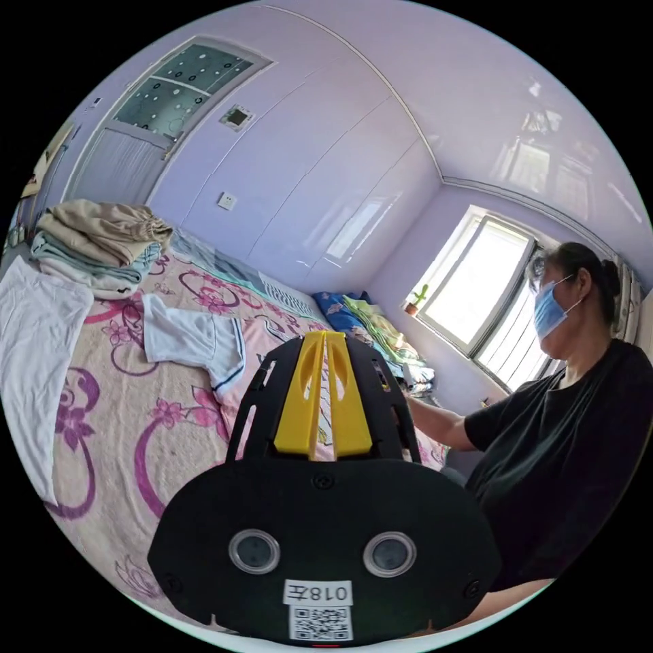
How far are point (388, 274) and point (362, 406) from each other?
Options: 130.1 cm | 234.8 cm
234.8 cm
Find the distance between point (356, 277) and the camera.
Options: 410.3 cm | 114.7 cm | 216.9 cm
216.9 cm
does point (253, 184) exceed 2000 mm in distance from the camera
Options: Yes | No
No
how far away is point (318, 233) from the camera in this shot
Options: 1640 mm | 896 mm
1640 mm
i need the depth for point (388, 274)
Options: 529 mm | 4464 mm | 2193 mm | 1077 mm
2193 mm
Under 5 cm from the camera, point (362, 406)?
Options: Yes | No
No
